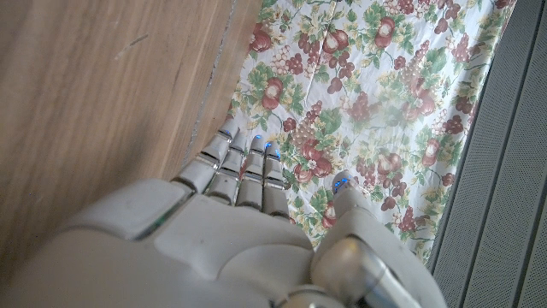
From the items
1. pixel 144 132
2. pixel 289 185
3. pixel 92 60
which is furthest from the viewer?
pixel 289 185

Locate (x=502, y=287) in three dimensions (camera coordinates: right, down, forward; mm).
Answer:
(1143, 592, 969)

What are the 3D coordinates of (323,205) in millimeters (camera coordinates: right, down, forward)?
(158, 140, 645)

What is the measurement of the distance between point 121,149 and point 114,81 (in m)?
0.05

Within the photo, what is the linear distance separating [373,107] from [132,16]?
67.0cm

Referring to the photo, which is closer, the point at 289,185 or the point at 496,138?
the point at 289,185

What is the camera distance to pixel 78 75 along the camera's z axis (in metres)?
0.10

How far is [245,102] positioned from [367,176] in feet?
1.53

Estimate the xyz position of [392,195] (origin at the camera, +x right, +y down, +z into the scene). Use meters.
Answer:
(0.407, 0.112, 0.671)

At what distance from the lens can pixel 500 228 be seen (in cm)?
102.3

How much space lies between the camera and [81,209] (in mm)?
137

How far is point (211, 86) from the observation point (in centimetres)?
34.6

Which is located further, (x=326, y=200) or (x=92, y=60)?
(x=326, y=200)

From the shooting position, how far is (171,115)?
227mm

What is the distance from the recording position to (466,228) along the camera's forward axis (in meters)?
1.15

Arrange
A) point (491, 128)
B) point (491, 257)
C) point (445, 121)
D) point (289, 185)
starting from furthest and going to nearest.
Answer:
point (491, 128), point (491, 257), point (445, 121), point (289, 185)

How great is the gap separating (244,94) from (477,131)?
4.810 feet

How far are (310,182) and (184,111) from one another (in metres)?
0.46

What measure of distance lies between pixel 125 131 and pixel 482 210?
5.370ft

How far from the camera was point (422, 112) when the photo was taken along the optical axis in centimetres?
66.4

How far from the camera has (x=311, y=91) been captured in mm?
617

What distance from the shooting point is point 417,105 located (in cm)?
65.9

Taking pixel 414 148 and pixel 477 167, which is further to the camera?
pixel 477 167
